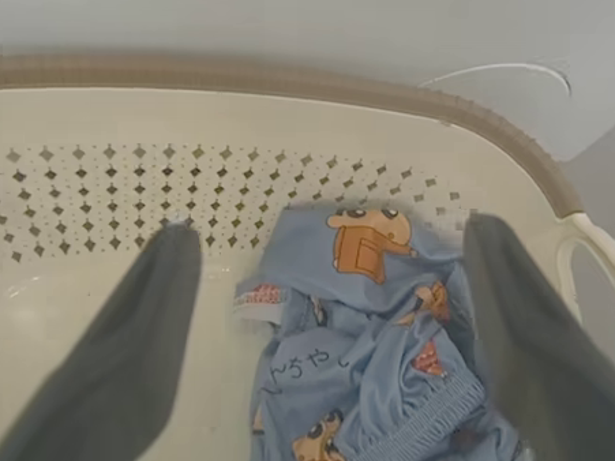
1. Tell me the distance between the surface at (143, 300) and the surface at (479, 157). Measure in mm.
234 millimeters.
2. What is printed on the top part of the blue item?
It has a cartoon character in orange-brown printed on it.
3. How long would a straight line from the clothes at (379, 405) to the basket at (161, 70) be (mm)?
163 millimeters.
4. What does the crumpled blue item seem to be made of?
Fabric
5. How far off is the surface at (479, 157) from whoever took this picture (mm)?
298 millimeters.
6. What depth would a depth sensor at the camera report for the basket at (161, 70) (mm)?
261 millimeters.
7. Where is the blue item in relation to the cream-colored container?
The blue item is lying inside the cream-colored container.
